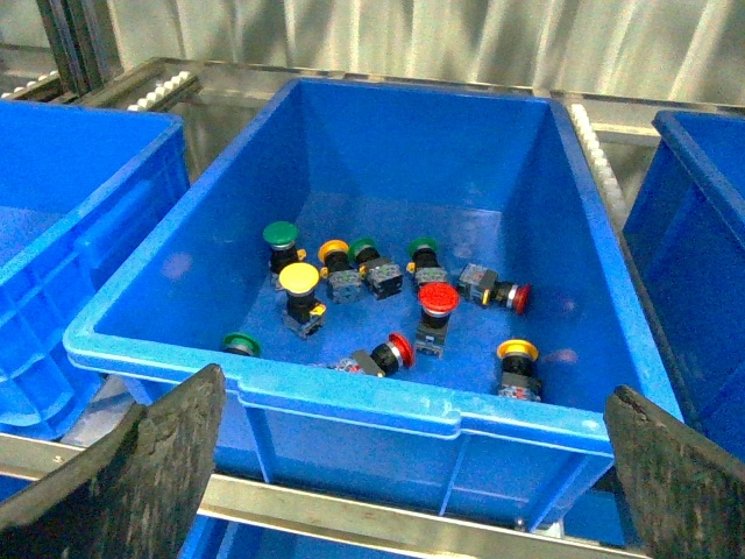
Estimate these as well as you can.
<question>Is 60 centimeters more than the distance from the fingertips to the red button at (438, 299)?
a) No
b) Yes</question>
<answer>b</answer>
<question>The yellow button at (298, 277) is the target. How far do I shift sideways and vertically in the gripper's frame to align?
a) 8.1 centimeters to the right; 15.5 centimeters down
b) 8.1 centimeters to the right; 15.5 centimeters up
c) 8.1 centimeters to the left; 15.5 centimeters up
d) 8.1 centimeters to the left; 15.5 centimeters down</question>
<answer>d</answer>
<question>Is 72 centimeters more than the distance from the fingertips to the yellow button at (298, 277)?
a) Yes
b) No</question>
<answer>a</answer>
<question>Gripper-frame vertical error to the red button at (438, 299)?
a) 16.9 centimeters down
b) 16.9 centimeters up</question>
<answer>a</answer>
